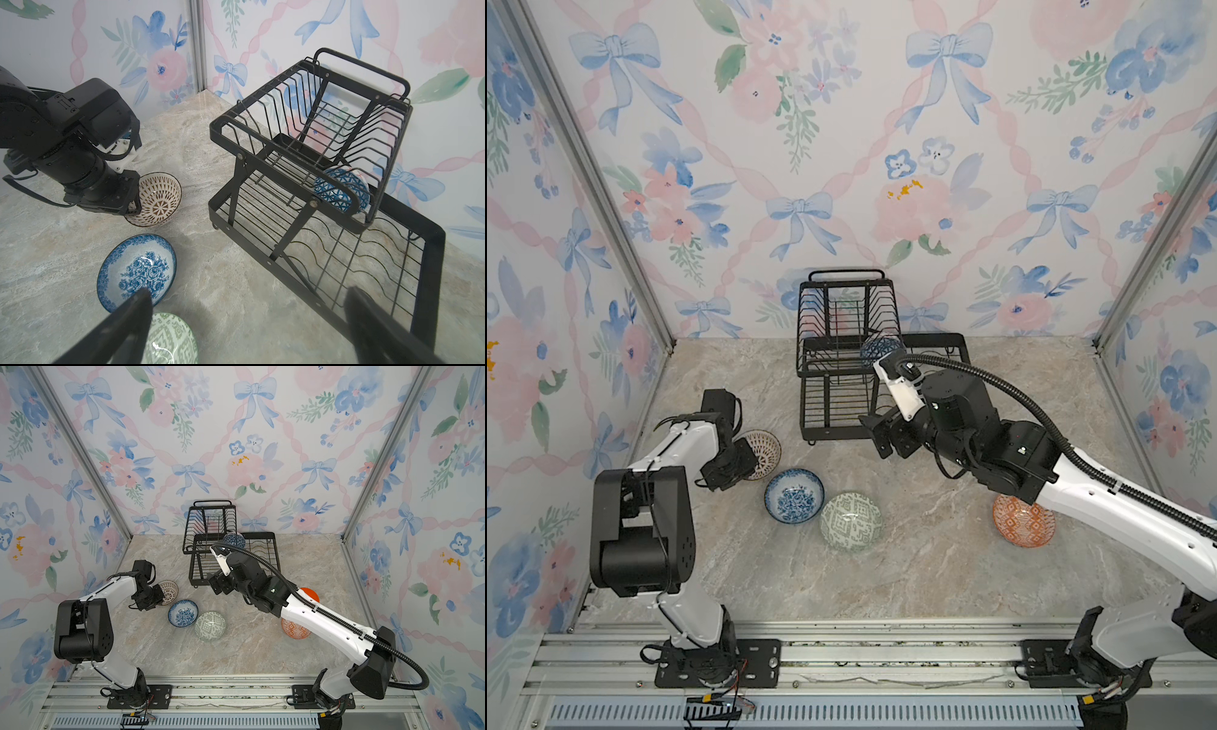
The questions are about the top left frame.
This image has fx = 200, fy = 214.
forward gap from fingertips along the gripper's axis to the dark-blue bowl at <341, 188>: 3.9 inches
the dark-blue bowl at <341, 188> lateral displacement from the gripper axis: 3.4 inches to the right
